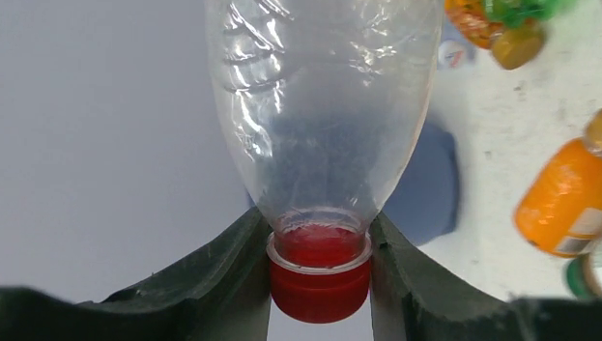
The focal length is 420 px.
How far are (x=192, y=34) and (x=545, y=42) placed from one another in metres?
0.527

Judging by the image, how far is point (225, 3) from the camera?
3.75 inches

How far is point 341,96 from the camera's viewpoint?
9.7cm

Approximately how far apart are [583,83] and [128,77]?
621mm

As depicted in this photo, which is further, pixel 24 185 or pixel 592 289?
pixel 24 185

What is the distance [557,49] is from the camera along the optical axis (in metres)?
0.351

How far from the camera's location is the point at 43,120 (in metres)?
0.664

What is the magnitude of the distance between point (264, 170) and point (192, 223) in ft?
2.073

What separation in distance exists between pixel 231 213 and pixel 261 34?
640 millimetres

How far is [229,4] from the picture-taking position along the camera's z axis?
95 millimetres

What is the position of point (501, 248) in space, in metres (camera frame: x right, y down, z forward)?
(0.238, 0.093, 0.476)

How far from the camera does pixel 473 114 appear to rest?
19.41 inches

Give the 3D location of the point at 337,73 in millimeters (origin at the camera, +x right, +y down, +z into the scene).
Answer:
(9, -22, 95)

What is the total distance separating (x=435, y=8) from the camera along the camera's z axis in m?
0.097

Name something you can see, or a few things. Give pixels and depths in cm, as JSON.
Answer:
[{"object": "red cap", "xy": [318, 290], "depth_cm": 10.7}]

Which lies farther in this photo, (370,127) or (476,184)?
(476,184)

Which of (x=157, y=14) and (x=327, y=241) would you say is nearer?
(x=327, y=241)

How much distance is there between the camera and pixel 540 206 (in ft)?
1.038
